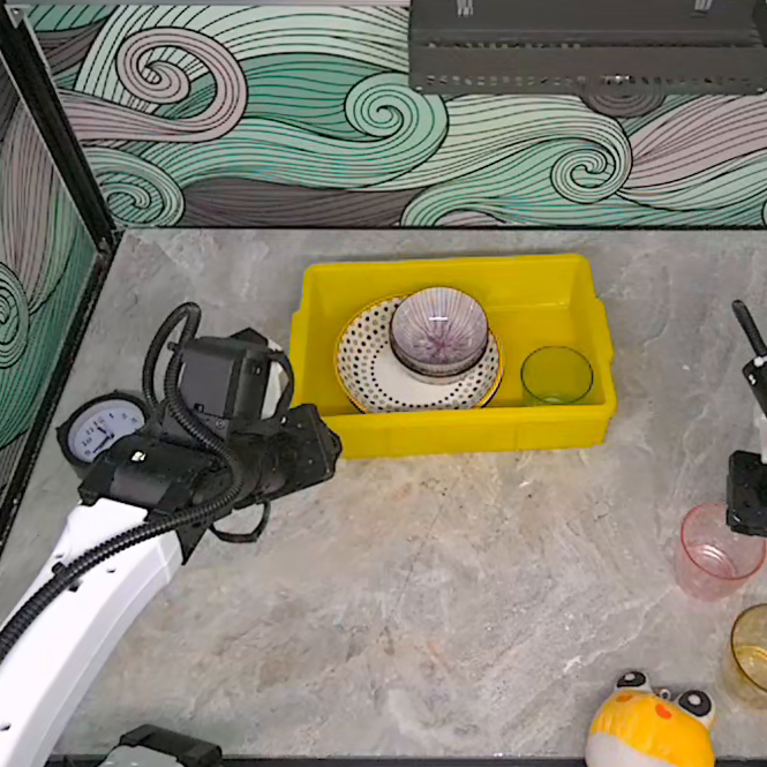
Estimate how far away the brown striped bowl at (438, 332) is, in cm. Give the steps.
Endpoints: (389, 332), (488, 332)
Real size ~ 11.9 cm
Size in pixels = 488 - 389 = 99 px
Focal length ~ 840 px
Distance from the camera = focal length * real size / size in pixels = 840 * 11.9 / 99 = 101.0 cm
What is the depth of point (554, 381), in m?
0.963
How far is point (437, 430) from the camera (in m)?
0.991
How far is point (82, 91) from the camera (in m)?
1.098
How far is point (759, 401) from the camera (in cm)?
68.4
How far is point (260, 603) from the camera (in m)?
0.887
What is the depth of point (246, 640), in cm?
86.2
